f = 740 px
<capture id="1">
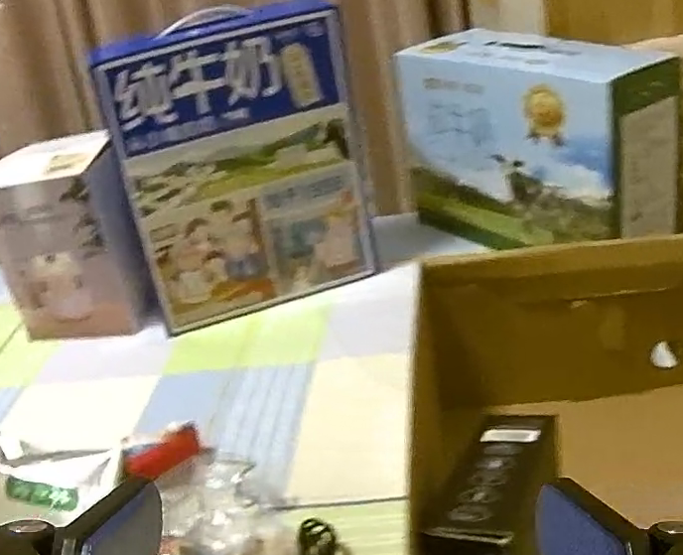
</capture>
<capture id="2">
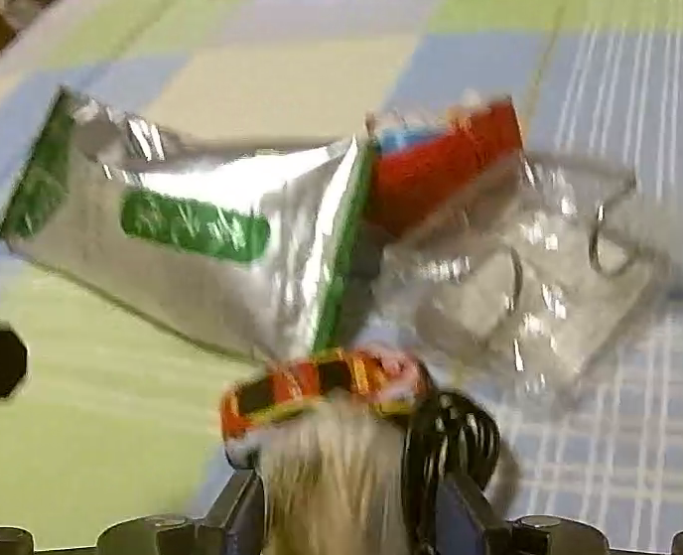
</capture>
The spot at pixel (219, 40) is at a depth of 441 millimeters.
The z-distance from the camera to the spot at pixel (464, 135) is 254 millimeters.
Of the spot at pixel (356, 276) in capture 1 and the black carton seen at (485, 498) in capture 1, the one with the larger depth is the spot at pixel (356, 276) in capture 1.
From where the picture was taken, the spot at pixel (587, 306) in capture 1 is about 495 millimeters away.
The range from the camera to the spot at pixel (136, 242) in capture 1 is 727 millimeters.
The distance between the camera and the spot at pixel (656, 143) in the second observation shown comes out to 280 millimeters.
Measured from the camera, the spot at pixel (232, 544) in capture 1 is 455 millimeters away.
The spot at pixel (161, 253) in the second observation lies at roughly 265 millimeters from the camera.
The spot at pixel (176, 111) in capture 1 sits 629 millimeters from the camera.
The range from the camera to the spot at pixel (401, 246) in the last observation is 246 millimeters.
